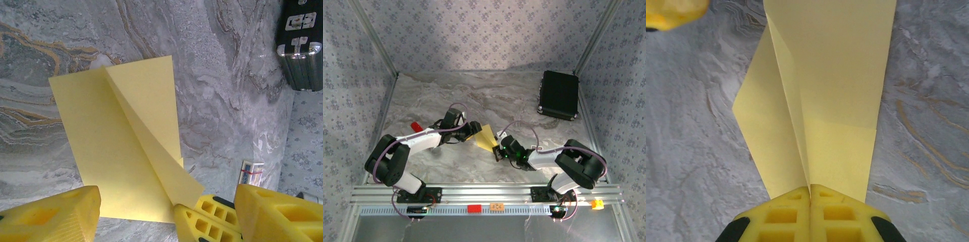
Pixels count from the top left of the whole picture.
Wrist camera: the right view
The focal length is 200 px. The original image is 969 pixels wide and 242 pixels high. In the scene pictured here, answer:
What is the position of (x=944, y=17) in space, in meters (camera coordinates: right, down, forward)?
(0.085, -0.065, 0.122)

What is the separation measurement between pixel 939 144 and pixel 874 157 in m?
0.03

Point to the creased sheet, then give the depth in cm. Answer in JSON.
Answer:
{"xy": [838, 76], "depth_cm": 12.6}

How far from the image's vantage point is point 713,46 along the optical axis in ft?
0.56

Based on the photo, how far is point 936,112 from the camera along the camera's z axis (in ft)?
0.34

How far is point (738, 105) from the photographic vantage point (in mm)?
140

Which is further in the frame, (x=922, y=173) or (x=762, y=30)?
(x=762, y=30)

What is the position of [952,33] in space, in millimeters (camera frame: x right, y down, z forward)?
(87, -53, 117)

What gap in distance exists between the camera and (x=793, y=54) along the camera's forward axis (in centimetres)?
14.2

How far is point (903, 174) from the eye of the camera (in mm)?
97

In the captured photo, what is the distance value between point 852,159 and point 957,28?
102mm

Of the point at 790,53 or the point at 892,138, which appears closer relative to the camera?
the point at 892,138

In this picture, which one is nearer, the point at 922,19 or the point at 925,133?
the point at 925,133

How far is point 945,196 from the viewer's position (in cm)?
9.0

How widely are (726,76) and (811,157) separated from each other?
0.313 ft

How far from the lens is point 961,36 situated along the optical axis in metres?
0.12

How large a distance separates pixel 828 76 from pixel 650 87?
0.520 ft

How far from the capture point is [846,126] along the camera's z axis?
0.11m
